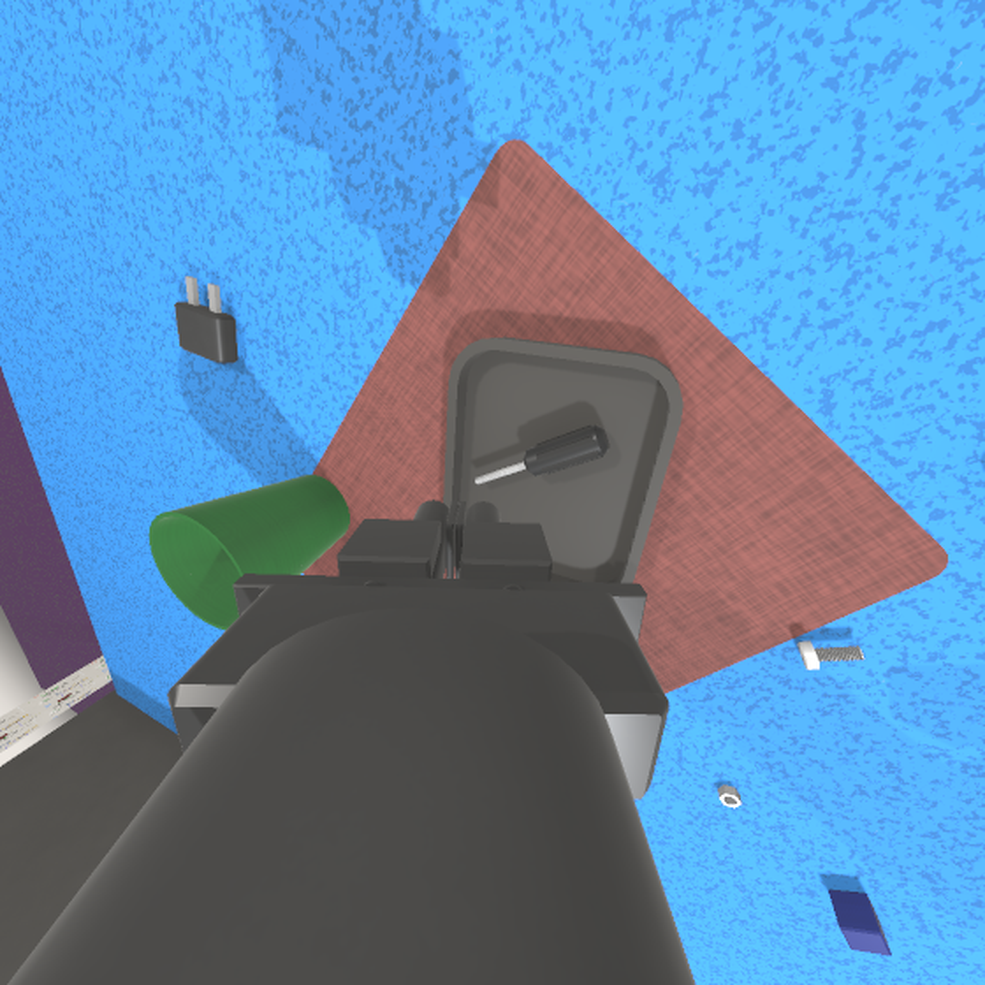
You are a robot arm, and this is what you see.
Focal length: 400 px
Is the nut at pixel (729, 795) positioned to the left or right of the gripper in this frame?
Right.

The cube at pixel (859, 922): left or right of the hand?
Right.

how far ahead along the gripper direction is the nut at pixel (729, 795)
5.8 cm.

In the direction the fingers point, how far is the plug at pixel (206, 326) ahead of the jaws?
17.4 cm.

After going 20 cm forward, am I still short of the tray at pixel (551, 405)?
No.

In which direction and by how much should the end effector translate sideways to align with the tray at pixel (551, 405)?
5.0 cm to the right.

